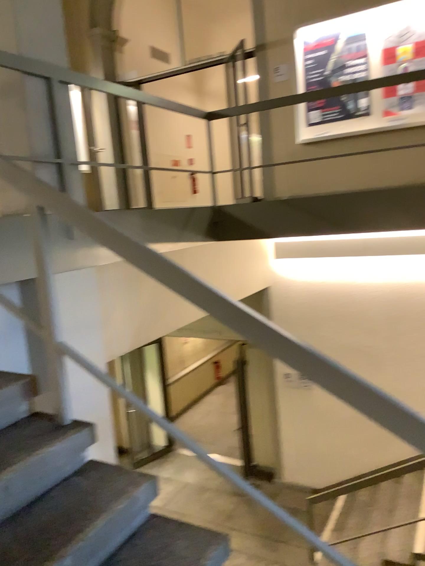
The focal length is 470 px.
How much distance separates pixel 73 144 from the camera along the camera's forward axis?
2.95 metres

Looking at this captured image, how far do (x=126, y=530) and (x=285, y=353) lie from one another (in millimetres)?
874

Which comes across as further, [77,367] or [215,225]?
[215,225]

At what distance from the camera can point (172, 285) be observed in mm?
1398

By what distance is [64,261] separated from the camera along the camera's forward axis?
294 cm

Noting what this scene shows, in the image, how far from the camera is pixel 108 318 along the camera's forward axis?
12.7 feet

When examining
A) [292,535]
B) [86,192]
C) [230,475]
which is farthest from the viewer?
[86,192]

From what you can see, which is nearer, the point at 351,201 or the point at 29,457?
the point at 29,457

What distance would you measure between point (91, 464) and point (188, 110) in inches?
131

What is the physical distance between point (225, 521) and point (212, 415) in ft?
1.21

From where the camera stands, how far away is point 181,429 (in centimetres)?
158

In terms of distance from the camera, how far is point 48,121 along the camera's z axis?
282 cm

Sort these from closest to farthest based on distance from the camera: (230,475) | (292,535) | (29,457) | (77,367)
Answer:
(230,475)
(292,535)
(29,457)
(77,367)

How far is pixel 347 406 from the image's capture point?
1.28 metres

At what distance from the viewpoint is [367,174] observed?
4.24m

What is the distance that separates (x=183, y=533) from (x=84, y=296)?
1.89m

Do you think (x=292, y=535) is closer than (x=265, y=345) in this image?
No

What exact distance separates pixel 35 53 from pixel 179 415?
2.32 m

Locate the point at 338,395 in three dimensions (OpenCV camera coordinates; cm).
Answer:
(35, 33, 129)

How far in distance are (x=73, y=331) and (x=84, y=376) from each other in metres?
1.40

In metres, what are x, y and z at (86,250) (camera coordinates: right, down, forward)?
(-0.81, -0.18, 3.06)

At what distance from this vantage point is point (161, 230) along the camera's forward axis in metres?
3.68

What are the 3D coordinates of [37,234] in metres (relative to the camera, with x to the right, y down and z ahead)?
(-0.82, -0.20, 2.21)
